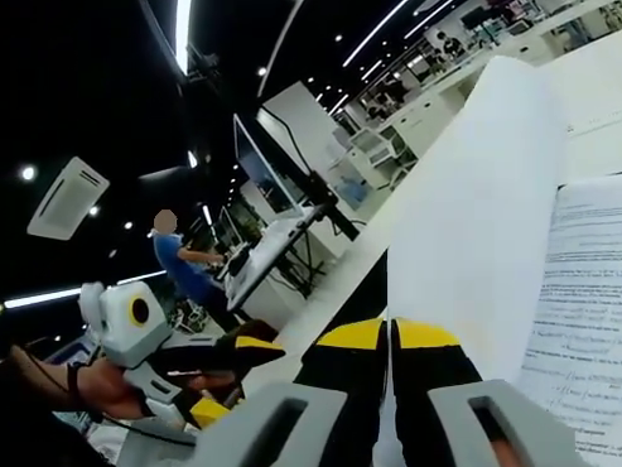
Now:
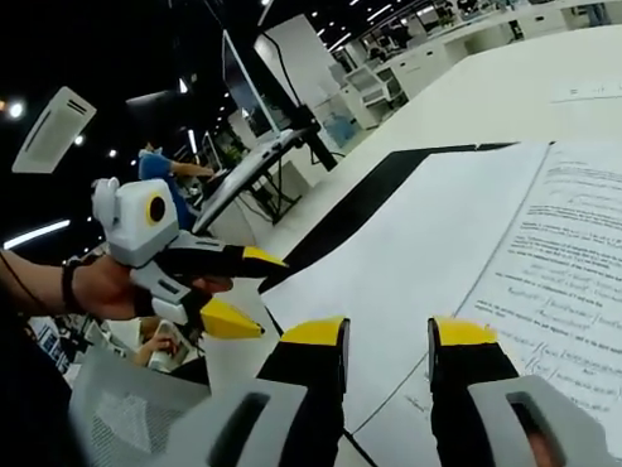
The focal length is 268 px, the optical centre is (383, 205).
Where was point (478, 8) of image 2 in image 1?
[464, 49]
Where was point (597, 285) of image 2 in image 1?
[612, 314]
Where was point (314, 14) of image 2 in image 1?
[311, 80]
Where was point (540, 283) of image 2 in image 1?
[563, 322]
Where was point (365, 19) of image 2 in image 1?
[359, 78]
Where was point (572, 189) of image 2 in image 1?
[581, 232]
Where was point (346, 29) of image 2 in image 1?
[343, 91]
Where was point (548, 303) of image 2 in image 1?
[572, 338]
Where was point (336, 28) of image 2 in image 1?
[333, 91]
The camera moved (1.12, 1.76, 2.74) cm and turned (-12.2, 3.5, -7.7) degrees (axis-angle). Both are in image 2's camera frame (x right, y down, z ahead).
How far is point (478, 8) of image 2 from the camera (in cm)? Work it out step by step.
Match in image 1: (464, 49)
Lens distortion: too large to triangulate
Estimated depth ~ 391.1 cm
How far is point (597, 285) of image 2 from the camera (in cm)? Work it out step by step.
Match in image 1: (612, 314)
Lens distortion: too large to triangulate
Estimated depth ~ 11.1 cm
